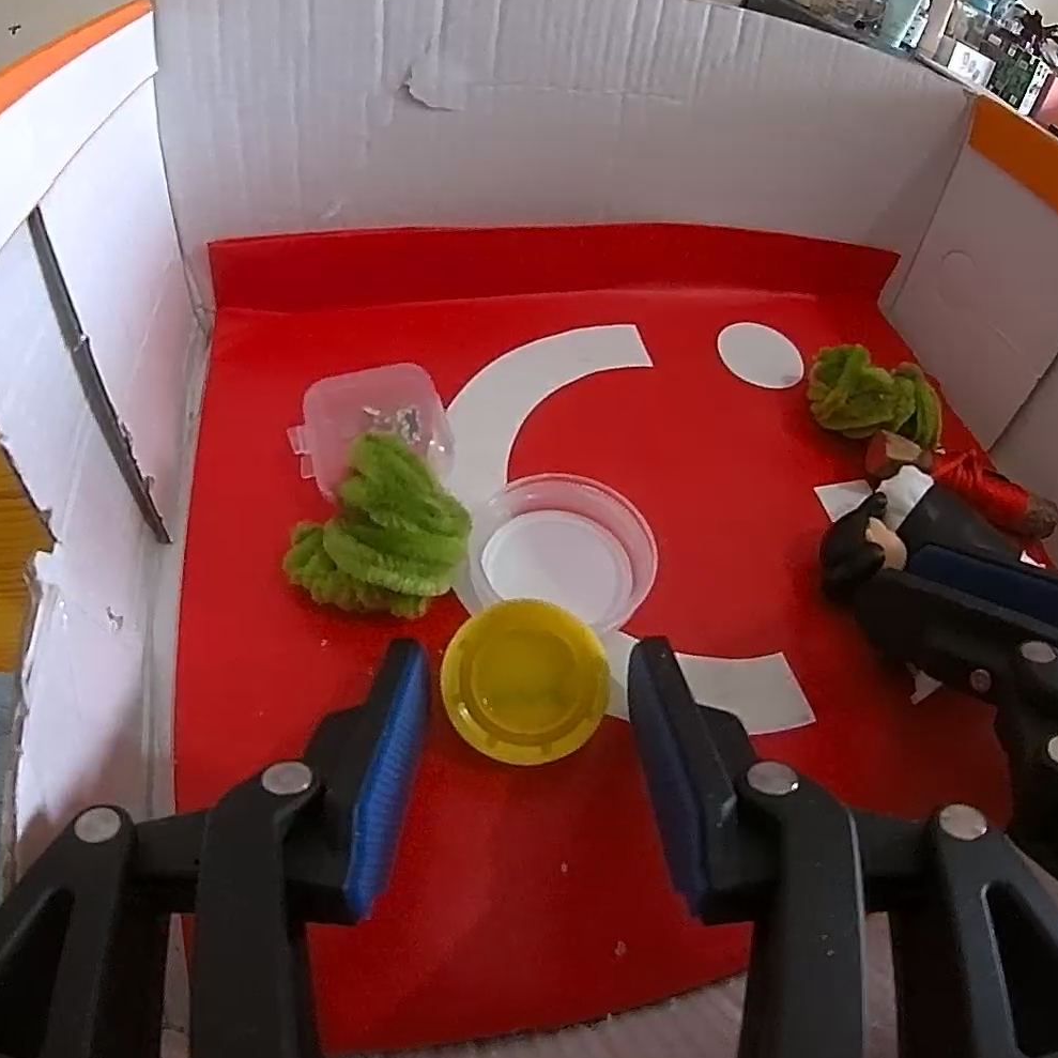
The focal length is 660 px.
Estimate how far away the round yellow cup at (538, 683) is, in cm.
11.9
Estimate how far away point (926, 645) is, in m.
0.11
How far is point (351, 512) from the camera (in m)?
0.13
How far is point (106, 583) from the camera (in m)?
0.11
